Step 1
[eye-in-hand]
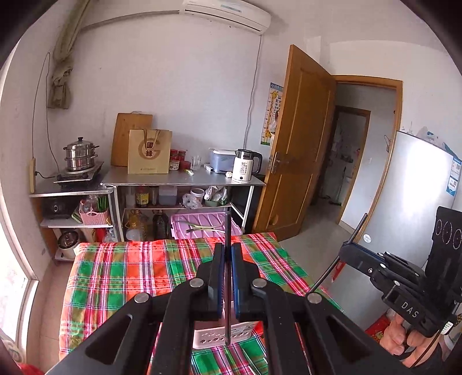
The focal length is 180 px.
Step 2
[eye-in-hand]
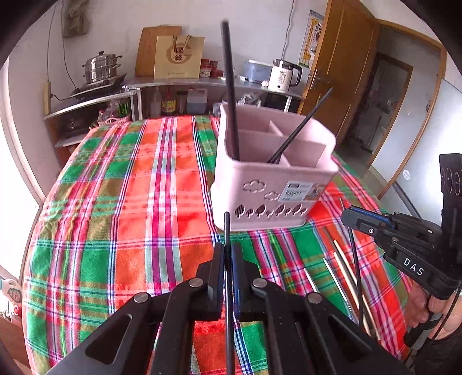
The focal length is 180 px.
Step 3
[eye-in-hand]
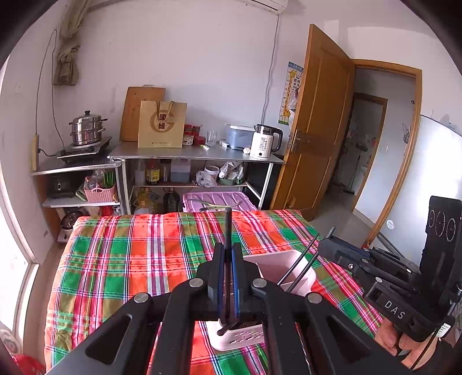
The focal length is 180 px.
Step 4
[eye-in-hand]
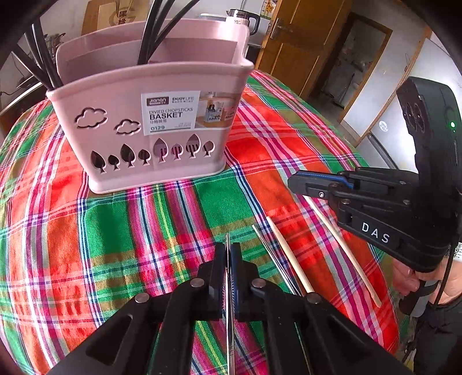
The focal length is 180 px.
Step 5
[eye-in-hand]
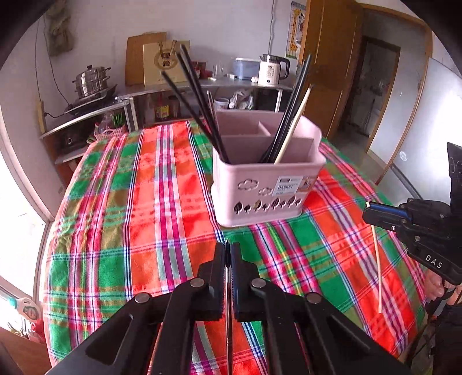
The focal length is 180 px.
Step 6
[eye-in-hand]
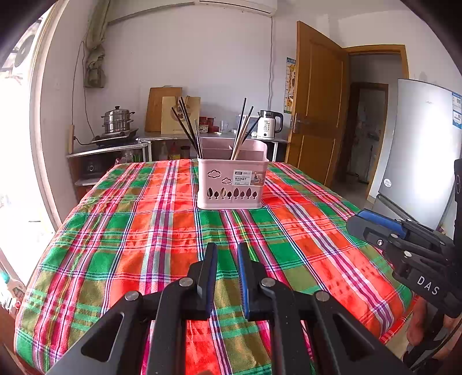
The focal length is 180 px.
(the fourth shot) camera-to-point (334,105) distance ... 269 centimetres
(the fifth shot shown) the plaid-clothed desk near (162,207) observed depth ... 27 centimetres
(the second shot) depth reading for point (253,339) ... 15 centimetres
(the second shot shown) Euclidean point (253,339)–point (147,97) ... 144 centimetres
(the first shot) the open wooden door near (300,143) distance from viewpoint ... 145 centimetres
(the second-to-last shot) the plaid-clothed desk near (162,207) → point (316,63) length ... 149 centimetres
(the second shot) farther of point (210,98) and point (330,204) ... point (210,98)
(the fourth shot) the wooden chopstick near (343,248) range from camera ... 16 centimetres
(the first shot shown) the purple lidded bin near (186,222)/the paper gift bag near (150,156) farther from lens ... the purple lidded bin
